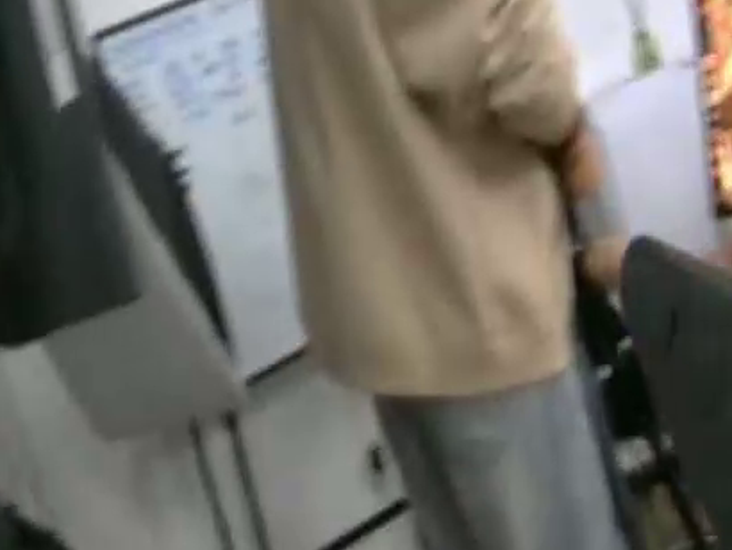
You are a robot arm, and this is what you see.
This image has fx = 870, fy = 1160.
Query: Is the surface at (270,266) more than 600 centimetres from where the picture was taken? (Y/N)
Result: N
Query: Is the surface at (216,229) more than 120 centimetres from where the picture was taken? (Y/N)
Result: Y
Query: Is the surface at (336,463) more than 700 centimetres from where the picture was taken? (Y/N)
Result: N
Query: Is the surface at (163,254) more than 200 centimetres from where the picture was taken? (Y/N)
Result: N
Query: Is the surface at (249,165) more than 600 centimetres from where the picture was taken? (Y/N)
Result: N
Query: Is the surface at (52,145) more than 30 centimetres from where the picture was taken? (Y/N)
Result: Y
